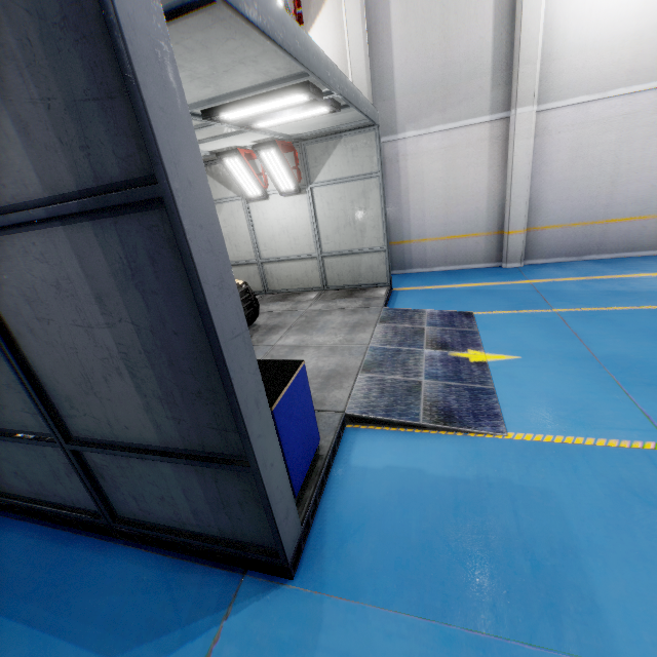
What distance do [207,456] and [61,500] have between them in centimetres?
243

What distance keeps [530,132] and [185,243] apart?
10.1 meters

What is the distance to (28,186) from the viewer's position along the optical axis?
1908 millimetres

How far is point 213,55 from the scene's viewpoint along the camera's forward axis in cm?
296

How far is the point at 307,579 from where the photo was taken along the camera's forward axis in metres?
2.82

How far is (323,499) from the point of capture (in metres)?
3.52

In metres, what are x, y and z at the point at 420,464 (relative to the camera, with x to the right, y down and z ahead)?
(1.05, 1.55, 3.75)

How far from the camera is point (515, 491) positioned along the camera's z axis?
10.7 feet

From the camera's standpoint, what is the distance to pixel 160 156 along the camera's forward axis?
5.11ft

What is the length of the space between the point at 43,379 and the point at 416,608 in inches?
137

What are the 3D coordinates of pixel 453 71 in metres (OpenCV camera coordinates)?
(3.26, -6.72, 8.58)

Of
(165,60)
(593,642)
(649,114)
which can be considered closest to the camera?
(165,60)

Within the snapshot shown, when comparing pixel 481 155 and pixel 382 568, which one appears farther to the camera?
pixel 481 155

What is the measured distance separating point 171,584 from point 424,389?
12.1ft

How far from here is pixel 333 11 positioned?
8.74 meters

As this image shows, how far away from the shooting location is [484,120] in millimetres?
8820

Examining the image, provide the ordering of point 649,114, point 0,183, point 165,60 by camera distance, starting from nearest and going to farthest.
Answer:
1. point 165,60
2. point 0,183
3. point 649,114

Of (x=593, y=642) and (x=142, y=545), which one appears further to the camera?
(x=142, y=545)

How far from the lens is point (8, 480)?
3746 mm

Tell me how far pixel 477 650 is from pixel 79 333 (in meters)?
3.53

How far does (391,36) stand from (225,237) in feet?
23.1

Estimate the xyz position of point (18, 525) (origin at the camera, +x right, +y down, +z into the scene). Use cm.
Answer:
(-360, 229, 382)

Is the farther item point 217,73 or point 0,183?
point 217,73
